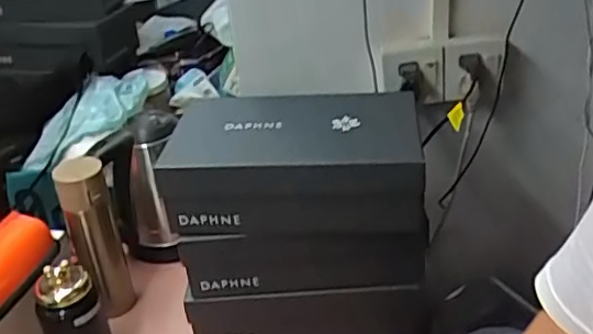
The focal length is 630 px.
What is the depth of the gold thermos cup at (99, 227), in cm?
89.5
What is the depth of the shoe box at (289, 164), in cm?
79.2
